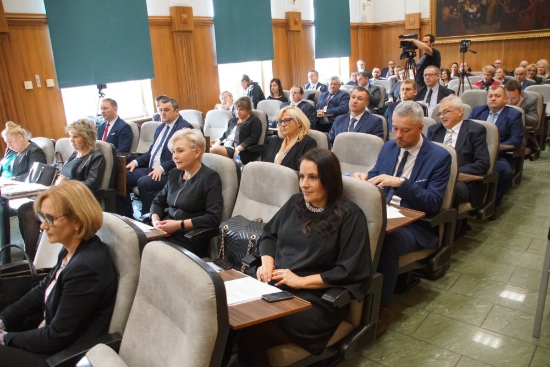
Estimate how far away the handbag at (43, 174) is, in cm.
344.7
